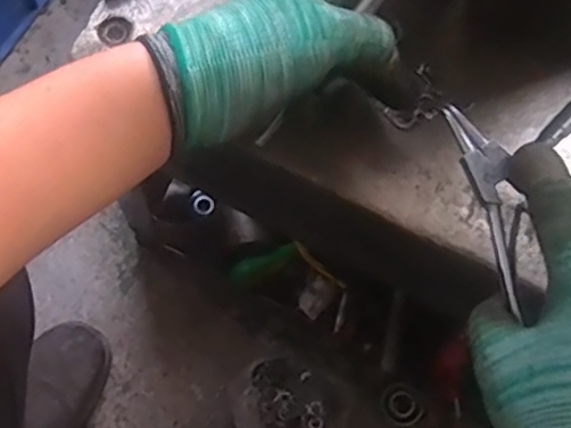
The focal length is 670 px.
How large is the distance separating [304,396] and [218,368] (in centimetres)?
10.7

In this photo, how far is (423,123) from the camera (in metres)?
0.42

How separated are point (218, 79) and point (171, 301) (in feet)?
1.77

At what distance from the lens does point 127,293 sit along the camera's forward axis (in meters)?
0.81

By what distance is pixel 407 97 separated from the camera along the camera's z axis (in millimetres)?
391

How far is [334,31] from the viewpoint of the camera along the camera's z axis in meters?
0.32

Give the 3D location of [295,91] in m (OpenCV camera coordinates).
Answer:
(0.004, -0.059, 0.328)

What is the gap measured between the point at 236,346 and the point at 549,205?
0.55 m

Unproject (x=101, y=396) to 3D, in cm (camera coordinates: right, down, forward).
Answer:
(-21.3, 21.2, 76.9)

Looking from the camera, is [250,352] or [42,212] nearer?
[42,212]

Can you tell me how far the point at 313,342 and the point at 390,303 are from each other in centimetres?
10.2

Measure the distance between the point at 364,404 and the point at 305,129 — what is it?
48.6cm

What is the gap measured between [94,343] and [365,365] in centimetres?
31.3

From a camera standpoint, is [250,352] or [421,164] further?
[250,352]

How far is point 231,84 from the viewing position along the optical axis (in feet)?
1.03

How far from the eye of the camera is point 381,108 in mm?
421

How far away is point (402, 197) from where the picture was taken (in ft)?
1.34

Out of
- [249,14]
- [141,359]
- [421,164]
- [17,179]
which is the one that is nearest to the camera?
[17,179]

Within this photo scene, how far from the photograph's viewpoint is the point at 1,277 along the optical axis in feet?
1.03

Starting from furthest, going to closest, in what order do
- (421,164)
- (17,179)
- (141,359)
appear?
1. (141,359)
2. (421,164)
3. (17,179)

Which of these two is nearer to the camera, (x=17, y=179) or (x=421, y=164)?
(x=17, y=179)

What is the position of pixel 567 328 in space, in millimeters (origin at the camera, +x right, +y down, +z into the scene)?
(112, 46, 286)

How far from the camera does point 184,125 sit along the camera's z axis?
0.32 meters
